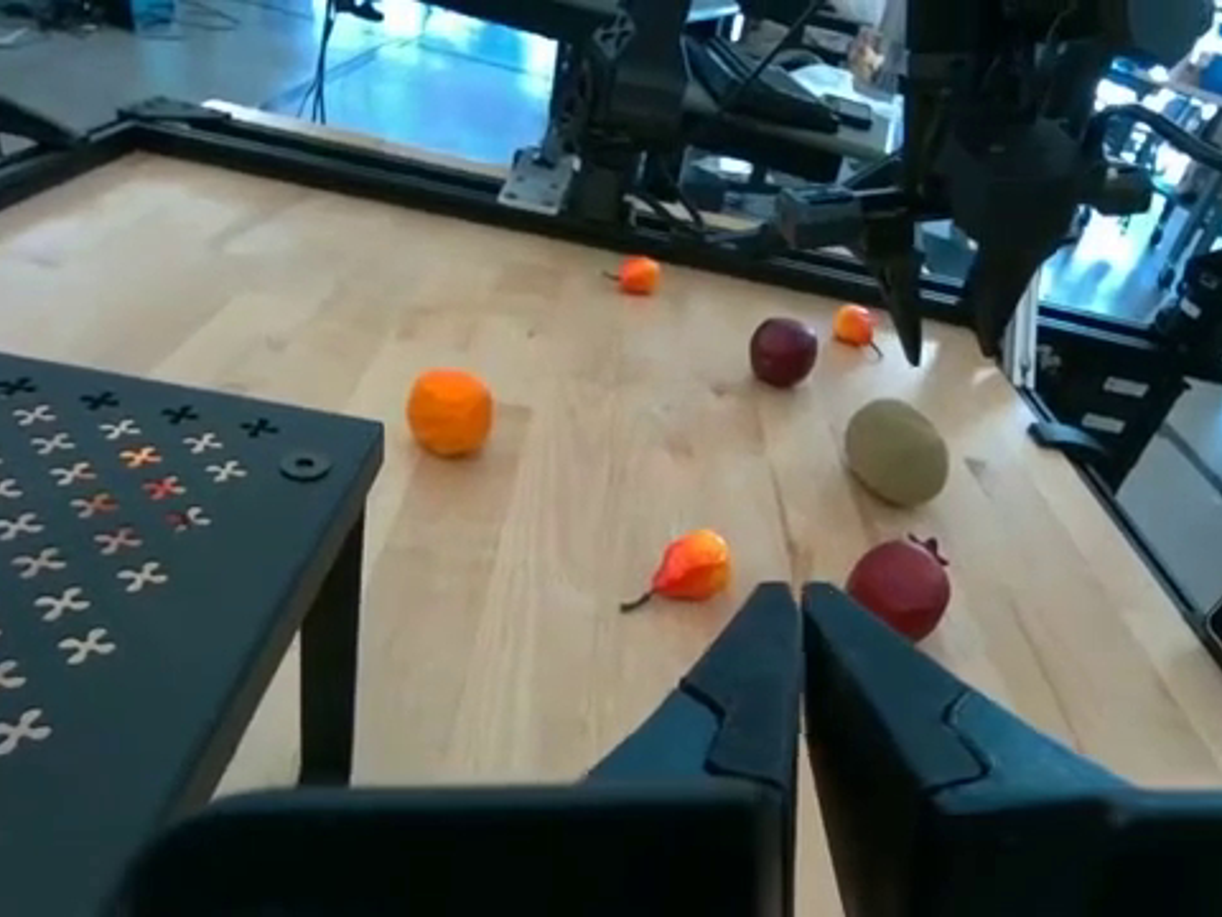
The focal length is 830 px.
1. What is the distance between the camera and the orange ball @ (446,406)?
40.1 centimeters.
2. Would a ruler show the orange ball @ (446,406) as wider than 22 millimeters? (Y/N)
Y.
